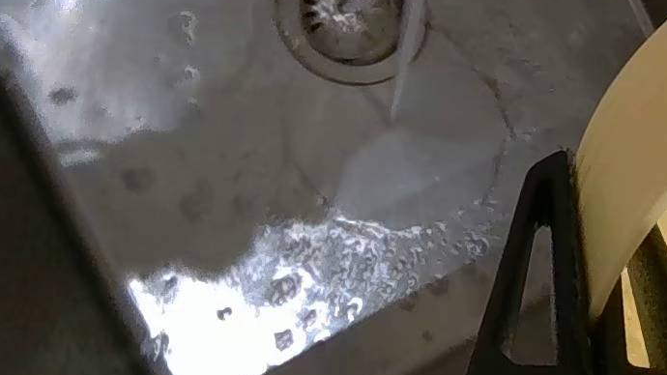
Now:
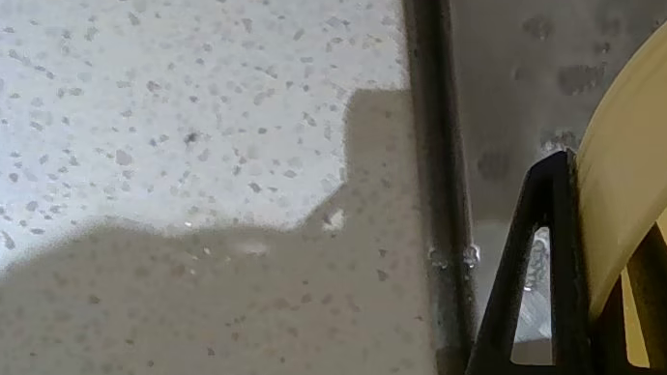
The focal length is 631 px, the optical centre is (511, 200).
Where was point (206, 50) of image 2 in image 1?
out of view
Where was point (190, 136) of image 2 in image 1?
out of view
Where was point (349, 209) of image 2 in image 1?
out of view
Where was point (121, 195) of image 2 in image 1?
out of view
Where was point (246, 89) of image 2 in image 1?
out of view
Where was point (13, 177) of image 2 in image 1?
out of view
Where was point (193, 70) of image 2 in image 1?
out of view
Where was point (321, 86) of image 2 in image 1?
out of view
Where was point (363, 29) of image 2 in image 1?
out of view
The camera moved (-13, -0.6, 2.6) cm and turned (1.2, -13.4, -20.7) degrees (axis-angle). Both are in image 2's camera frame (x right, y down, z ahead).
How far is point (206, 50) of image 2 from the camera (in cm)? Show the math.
Match in image 1: out of view, so can't triangulate
Depth ≈ 23.8 cm
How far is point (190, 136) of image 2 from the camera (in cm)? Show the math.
Match in image 1: out of view, so can't triangulate
Depth ≈ 23.5 cm
